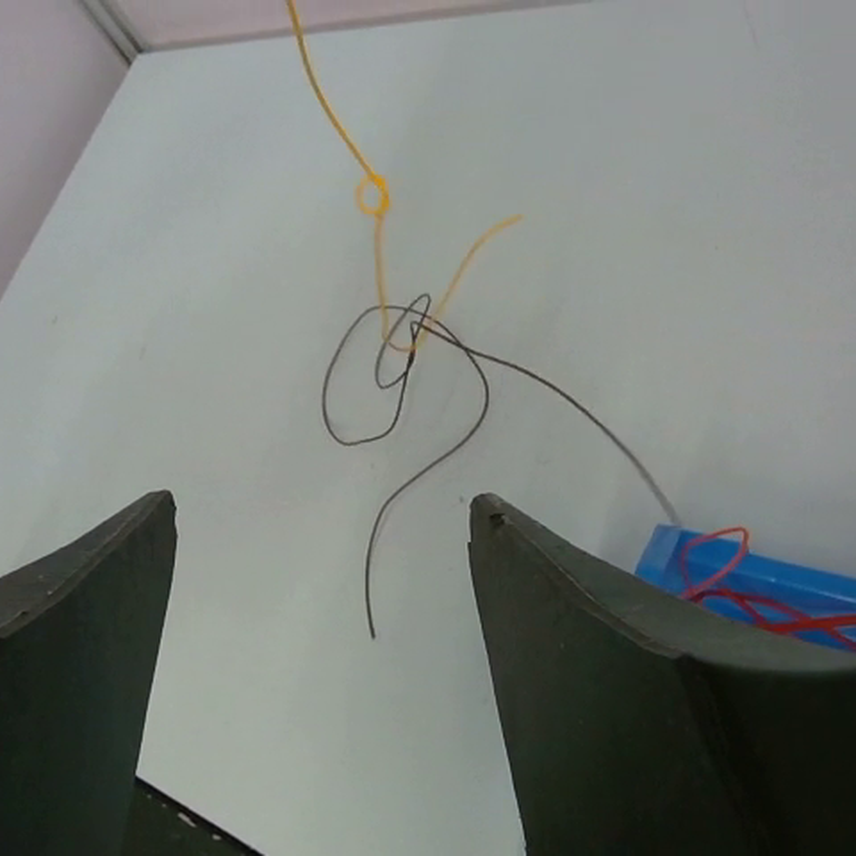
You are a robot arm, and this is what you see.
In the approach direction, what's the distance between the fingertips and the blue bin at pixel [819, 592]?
Around 0.061 m
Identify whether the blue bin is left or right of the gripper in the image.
Right
